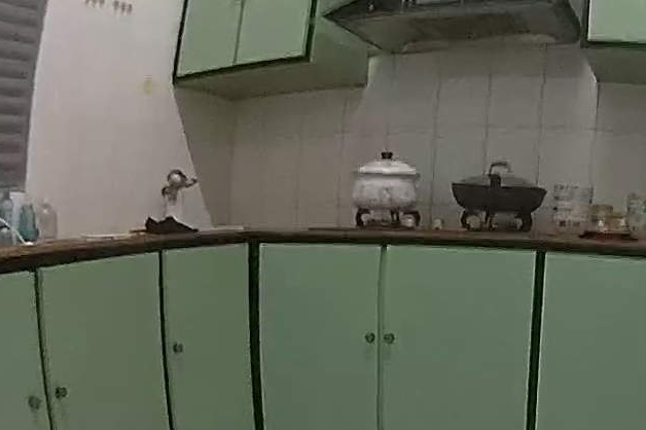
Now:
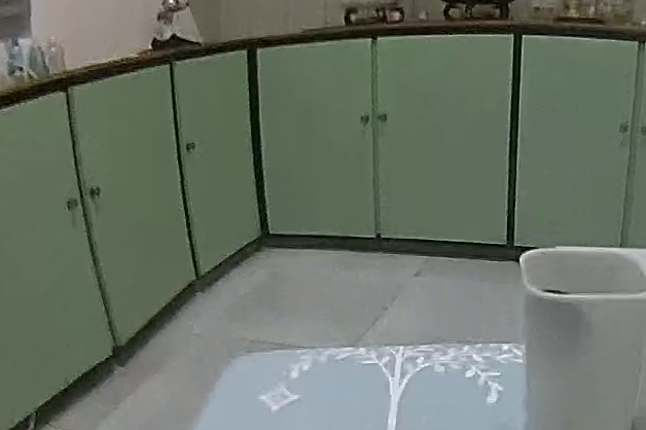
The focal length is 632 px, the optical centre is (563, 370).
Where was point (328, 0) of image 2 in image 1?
[341, 195]
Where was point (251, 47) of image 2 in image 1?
[253, 242]
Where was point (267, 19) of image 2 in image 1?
[277, 208]
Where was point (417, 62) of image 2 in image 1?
[428, 278]
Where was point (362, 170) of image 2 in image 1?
[366, 394]
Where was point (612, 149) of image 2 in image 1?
[643, 387]
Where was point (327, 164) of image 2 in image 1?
[329, 382]
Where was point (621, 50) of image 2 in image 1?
out of view
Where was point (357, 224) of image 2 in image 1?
out of view
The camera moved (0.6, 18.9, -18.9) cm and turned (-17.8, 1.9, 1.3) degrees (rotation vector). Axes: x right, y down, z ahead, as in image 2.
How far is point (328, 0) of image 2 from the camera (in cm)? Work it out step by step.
Same point in image 1: (341, 195)
Lens distortion: too large to triangulate
Depth ≈ 213.7 cm
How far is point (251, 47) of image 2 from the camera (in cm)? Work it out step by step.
Same point in image 1: (253, 242)
Lens distortion: too large to triangulate
Depth ≈ 176.2 cm
